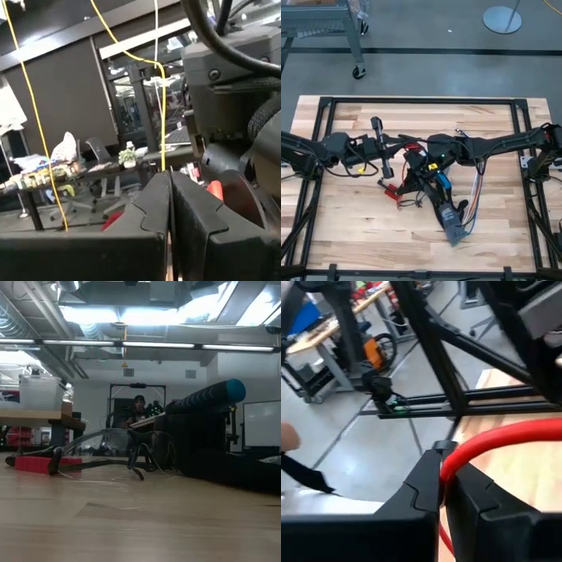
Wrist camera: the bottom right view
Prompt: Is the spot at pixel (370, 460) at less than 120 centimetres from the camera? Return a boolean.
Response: false

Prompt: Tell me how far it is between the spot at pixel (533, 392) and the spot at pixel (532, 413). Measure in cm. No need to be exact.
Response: 5 centimetres

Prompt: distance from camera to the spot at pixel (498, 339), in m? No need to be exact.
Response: 2.59 metres

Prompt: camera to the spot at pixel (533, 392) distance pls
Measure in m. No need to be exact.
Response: 0.53 metres

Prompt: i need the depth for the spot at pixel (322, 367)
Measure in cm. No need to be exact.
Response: 358 centimetres

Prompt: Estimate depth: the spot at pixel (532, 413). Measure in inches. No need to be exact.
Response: 20 inches

